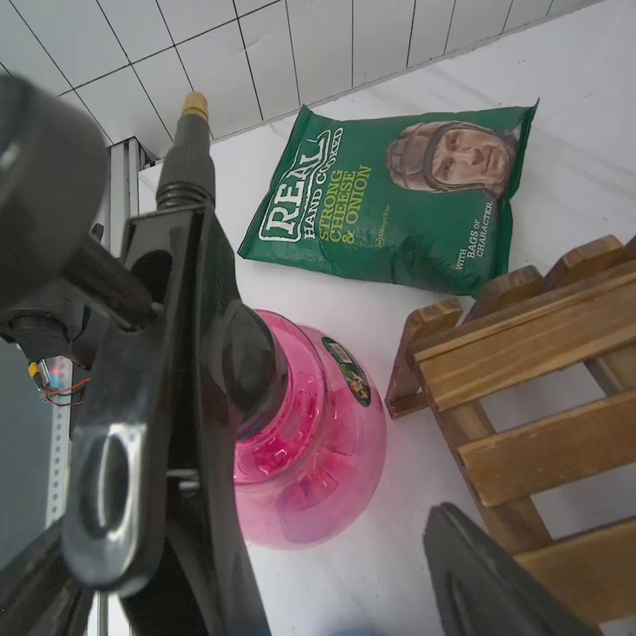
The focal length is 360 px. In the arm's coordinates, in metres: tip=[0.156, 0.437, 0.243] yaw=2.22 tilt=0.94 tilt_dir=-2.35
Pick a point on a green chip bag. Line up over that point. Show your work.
Green chip bag: pixel (388, 203)
Where the gripper would land: (323, 514)
Offset right in the image ≈ 0.080 m
Offset up in the image ≈ 0.241 m
Image right, in the arm's axes = (cos(yaw), sin(yaw)) = (cos(2.22), sin(2.22)) = (-0.605, 0.797)
Image up, in the arm's axes = (-sin(yaw), cos(yaw)) = (-0.797, -0.605)
Move = offset right * image right + offset up * image up = 0.080 * (-0.605, 0.797) + 0.241 * (-0.797, -0.605) = (-0.240, -0.082) m
New position = tip + move = (0.156, 0.437) + (-0.240, -0.082) = (-0.084, 0.355) m
Distance to move = sqrt((-0.240)^2 + (-0.082)^2) = 0.254 m
Already lined up (within 0.02 m)? 0.254 >= 0.02, so no
